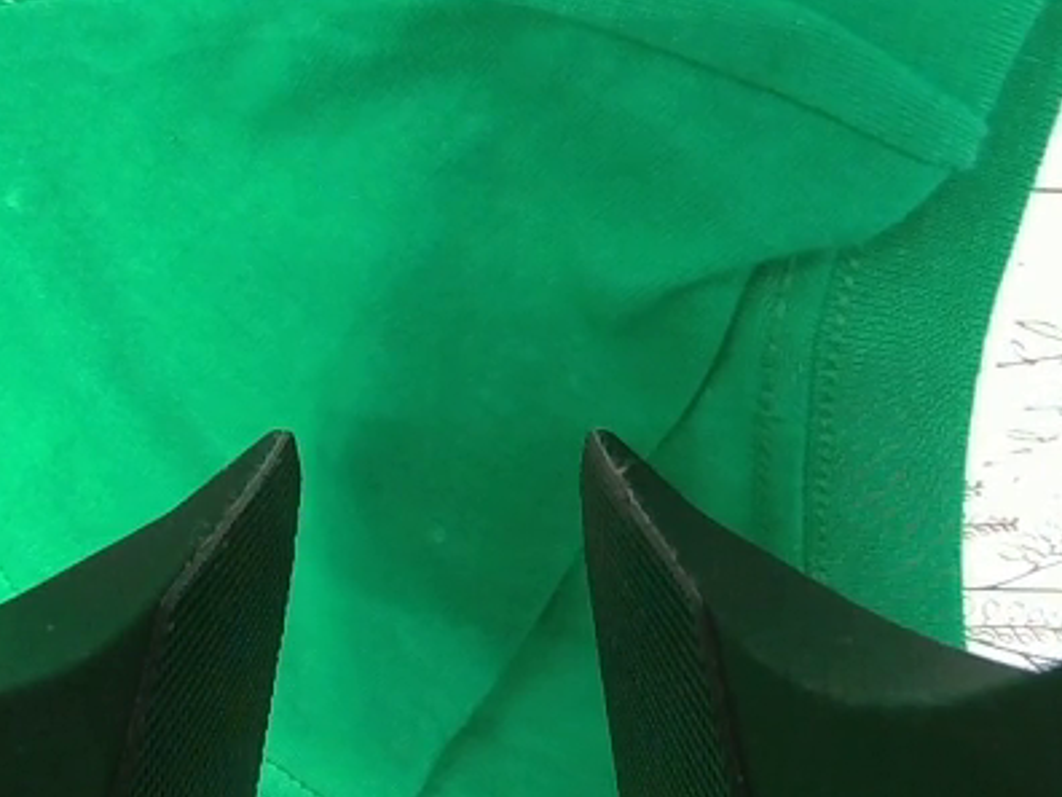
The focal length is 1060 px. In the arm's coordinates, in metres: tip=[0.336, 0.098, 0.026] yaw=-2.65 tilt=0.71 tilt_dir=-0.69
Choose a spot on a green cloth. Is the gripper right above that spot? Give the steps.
Green cloth: pixel (435, 68)
Going straight down, the gripper lands at: (457, 435)
Error right in the image ~ -0.003 m
Error up in the image ~ 0.052 m
Image right, in the arm's axes = (cos(yaw), sin(yaw)) = (cos(-2.65), sin(-2.65)) = (-0.882, -0.472)
Image up, in the arm's axes = (-sin(yaw), cos(yaw)) = (0.472, -0.882)
Move = error right * image right + error up * image up = -0.003 * (-0.882, -0.472) + 0.052 * (0.472, -0.882) = (0.027, -0.044) m
Goal = tip + move = (0.336, 0.098) + (0.027, -0.044) = (0.363, 0.054) m
Length of the move = sqrt(0.027**2 + (-0.044)**2) = 0.052 m
Lined up (within 0.02 m)? 0.052 >= 0.02, so no
